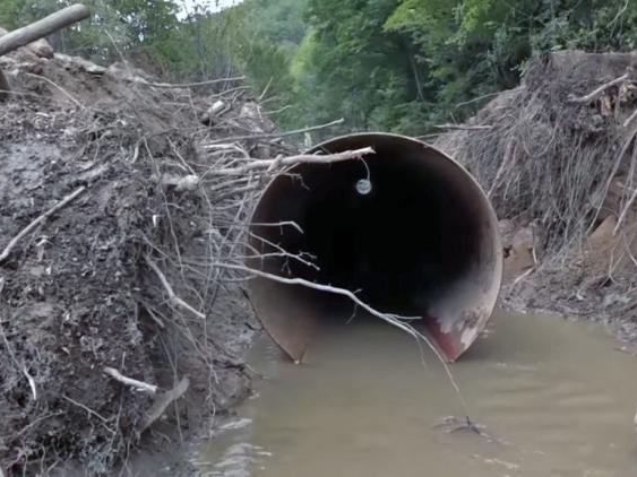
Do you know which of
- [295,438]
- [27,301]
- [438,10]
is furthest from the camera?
[438,10]

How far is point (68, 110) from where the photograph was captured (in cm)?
550

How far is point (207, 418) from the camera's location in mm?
5242

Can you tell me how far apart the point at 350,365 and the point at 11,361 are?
3.36 m

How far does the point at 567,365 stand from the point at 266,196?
103 inches

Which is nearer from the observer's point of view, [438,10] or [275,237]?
[275,237]

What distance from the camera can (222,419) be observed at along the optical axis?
5336 mm

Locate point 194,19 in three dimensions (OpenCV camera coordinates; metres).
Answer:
(-3.12, -5.49, 21.33)

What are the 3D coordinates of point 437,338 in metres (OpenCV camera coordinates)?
(1.04, 0.87, 7.40)

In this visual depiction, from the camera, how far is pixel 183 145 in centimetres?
560

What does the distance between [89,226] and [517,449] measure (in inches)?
103

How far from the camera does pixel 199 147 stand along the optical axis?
6.19m

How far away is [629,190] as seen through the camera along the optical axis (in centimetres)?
718

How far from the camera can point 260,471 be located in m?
4.51

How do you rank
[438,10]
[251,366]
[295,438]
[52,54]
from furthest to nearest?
[438,10]
[52,54]
[251,366]
[295,438]

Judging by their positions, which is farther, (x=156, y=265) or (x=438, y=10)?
(x=438, y=10)

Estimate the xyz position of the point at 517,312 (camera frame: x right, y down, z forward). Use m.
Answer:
(1.94, 0.72, 8.29)

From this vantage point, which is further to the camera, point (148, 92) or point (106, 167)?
point (148, 92)

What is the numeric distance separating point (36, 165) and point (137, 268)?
85 cm

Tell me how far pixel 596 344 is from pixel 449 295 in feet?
4.62

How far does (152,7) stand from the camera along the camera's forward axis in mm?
21870

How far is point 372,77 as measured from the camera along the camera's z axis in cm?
2760

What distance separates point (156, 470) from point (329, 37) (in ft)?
88.0
